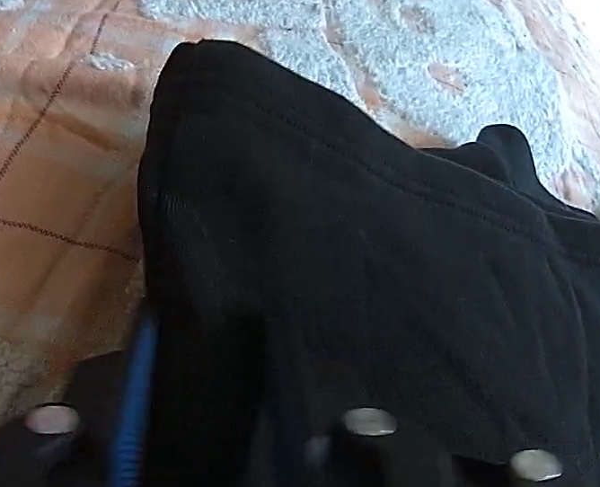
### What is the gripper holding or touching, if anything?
The gripper is right at the black fabric, but it's not clear whether it is gripping or touching it.

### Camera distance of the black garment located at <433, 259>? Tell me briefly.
158 mm, roughly.

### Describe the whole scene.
A black fabric garment with a stitched hem or band fills much of the view. It lies on an orange and pale grey patterned cover with dark lines across it. Dark gripper parts with blue strips and round metallic spots show blurrily along the bottom edge.

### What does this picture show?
It shows a close-up of a black garment lying on a soft, orange and grey patterned cover, with part of a gripper in the foreground.

